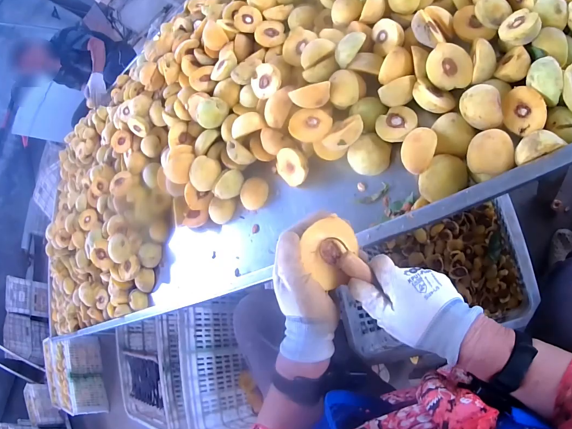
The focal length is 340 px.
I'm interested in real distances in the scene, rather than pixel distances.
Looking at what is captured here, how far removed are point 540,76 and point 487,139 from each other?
12.2 cm

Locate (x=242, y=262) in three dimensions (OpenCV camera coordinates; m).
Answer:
(-0.082, 0.089, 0.621)

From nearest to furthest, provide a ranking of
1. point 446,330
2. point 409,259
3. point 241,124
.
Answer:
1. point 446,330
2. point 241,124
3. point 409,259

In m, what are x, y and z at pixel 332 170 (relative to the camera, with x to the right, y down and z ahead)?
(0.077, -0.073, 0.547)

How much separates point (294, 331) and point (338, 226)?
4.90 inches

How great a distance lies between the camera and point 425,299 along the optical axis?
29.4cm

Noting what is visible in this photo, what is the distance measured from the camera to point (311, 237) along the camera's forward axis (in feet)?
1.18

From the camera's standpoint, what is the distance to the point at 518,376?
8.93 inches

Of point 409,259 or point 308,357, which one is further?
point 409,259

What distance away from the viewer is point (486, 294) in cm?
65.1

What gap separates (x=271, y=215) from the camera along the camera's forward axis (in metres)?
0.61

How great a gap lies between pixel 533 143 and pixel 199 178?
0.56 m

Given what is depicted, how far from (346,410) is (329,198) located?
1.074 ft

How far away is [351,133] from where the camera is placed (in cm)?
47.2

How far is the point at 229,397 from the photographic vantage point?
942mm

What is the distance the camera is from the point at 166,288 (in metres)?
0.78

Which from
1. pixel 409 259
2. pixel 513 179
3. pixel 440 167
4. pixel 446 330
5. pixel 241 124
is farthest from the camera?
pixel 409 259

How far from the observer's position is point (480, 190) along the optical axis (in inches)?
13.77

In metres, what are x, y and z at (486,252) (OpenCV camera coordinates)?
(0.449, 0.090, 0.656)

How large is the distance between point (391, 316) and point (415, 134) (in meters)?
0.25

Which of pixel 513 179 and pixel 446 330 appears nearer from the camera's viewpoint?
pixel 446 330

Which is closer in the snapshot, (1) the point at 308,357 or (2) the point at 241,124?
(1) the point at 308,357

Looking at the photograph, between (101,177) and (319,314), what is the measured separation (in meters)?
0.94
